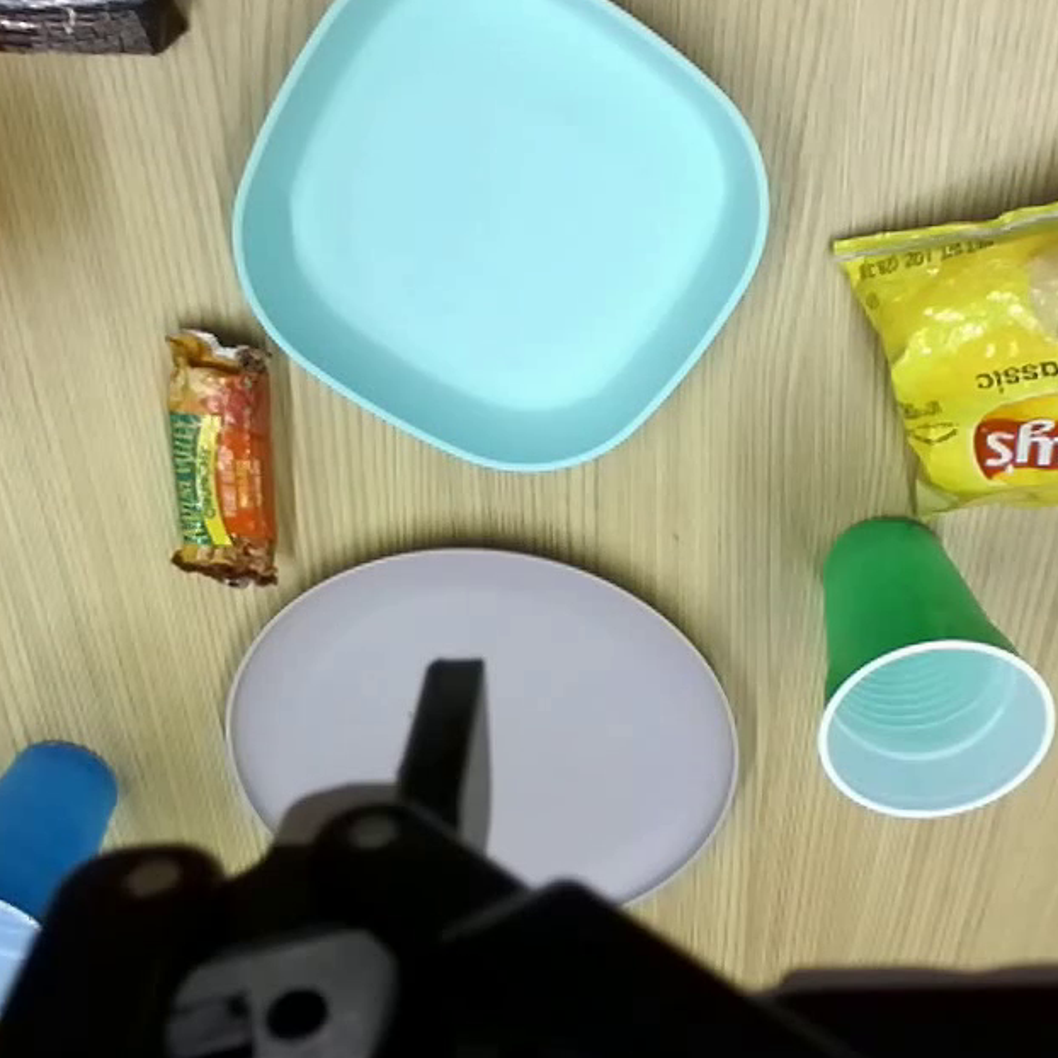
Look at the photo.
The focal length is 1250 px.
which farther the light-blue square dish located at (511,218) vs the flat grey plate located at (579,696) ... The flat grey plate
the yellow chips bag located at (1029,354) depth ... 19 inches
direct distance the orange-red wrapped bar located at (225,461)–the green cup located at (893,594) ... 11 inches
